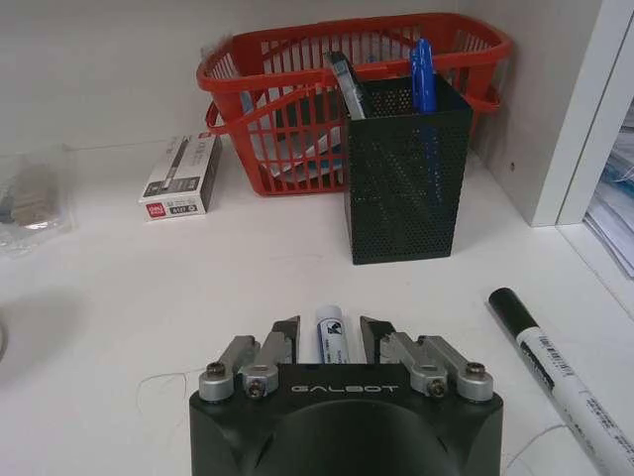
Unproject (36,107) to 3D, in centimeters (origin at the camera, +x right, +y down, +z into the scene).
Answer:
(-34.3, -16.5, 47.6)

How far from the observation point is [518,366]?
0.209 m

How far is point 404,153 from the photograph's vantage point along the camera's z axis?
229 mm

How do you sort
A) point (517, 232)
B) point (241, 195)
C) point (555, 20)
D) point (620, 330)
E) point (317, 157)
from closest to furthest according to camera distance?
point (620, 330) < point (555, 20) < point (517, 232) < point (317, 157) < point (241, 195)

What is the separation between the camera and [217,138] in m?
0.445

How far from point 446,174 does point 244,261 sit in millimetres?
160

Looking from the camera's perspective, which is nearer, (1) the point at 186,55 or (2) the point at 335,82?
(2) the point at 335,82

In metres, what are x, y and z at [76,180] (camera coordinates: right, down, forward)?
(-0.270, -0.068, 0.440)

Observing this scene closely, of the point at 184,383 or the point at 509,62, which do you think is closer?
the point at 184,383

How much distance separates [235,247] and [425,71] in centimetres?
19.0

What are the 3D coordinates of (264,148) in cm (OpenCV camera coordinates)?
(-4.1, -7.8, 32.6)

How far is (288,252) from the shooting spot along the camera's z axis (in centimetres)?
30.4

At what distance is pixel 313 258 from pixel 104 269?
169mm

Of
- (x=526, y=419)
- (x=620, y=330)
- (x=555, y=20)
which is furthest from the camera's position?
(x=555, y=20)

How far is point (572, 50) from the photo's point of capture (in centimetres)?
23.2

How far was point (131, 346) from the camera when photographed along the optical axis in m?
0.247

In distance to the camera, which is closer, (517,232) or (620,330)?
(620,330)

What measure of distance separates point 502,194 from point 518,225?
1.77 inches

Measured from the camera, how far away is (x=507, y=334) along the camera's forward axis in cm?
22.5

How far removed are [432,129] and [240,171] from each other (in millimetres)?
245

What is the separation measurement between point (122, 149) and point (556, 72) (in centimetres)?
47.6

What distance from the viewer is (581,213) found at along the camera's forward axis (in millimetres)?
289

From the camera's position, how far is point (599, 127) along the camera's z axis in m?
0.247
